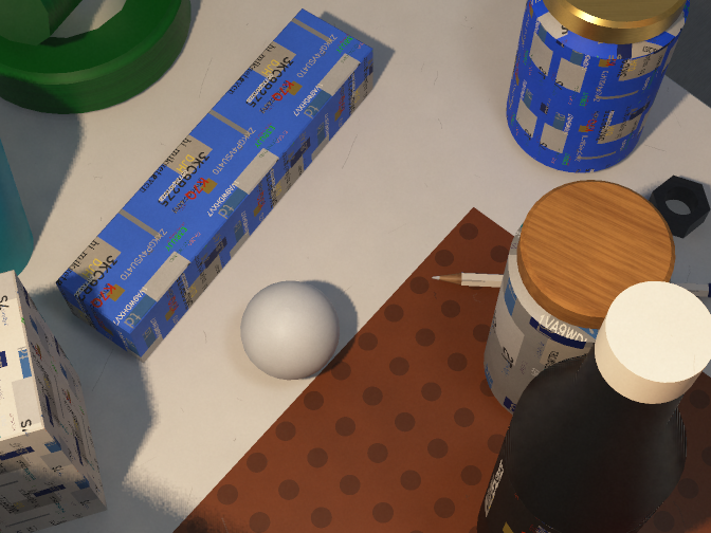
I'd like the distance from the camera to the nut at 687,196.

23.4 inches

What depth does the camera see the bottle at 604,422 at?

13.8 inches

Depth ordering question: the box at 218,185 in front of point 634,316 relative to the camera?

no

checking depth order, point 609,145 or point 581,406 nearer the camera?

point 581,406

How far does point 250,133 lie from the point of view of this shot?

22.7 inches

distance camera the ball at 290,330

20.6 inches

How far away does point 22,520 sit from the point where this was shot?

20.1 inches

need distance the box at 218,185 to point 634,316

11.2 inches

